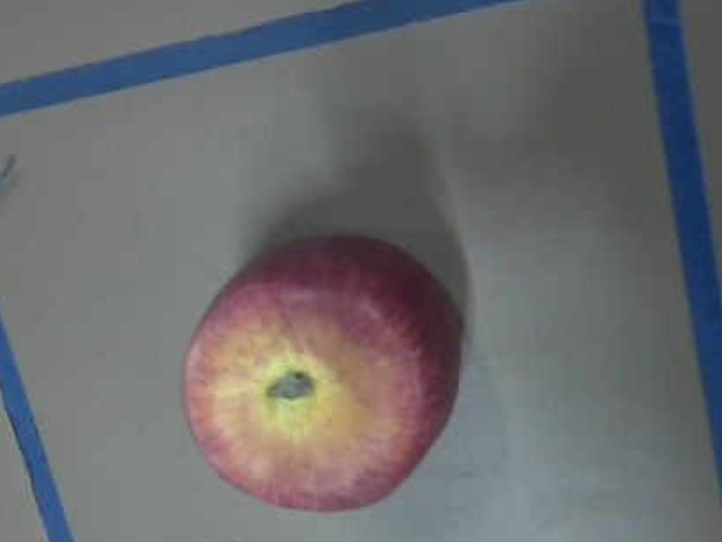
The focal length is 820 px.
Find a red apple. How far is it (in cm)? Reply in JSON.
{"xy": [320, 380], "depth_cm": 20.3}
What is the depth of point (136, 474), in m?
0.28
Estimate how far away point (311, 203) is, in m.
0.25
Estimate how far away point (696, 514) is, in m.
0.26
